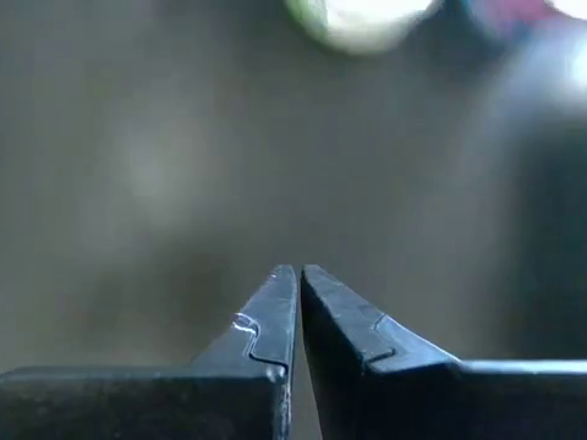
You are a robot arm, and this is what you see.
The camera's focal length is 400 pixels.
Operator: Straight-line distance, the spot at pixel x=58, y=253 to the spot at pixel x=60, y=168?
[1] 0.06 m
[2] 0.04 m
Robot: 2
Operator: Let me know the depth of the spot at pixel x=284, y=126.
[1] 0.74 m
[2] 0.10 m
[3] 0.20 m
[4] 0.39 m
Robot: 3
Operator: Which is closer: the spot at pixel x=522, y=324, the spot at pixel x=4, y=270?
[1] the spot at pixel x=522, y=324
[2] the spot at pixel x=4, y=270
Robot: 2
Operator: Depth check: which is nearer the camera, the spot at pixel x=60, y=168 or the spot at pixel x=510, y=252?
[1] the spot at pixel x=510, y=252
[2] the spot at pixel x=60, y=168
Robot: 2
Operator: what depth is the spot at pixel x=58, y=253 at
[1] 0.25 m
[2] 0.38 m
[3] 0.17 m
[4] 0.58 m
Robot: 3
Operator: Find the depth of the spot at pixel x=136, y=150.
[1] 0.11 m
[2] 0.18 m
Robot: 2
